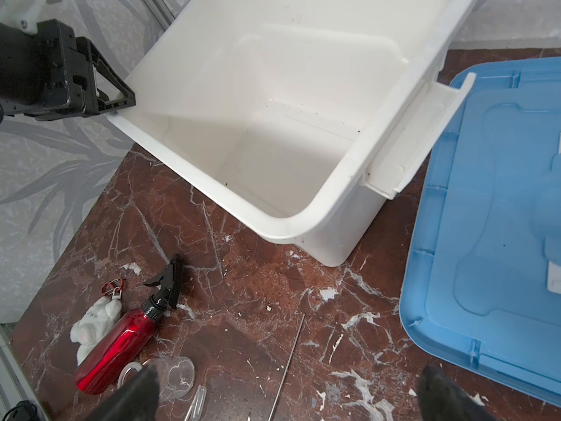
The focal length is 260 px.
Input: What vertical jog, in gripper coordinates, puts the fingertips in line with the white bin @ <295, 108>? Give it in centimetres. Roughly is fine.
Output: 6 cm up
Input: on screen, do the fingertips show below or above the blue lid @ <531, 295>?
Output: below
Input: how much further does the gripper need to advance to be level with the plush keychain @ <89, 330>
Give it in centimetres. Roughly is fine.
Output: 21 cm
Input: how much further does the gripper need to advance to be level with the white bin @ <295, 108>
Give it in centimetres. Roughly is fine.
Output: 40 cm
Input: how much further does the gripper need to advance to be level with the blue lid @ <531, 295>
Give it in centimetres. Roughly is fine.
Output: 12 cm
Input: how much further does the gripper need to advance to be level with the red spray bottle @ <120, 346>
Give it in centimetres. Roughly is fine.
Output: 18 cm
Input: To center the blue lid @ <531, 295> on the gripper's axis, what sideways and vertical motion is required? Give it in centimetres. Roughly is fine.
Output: 23 cm to the right, 7 cm down
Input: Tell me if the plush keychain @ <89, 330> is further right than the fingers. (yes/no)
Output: no
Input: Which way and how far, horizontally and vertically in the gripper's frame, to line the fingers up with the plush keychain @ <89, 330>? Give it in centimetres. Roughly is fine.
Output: 27 cm to the left, 20 cm down
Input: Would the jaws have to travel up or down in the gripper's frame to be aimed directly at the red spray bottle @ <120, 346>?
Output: down
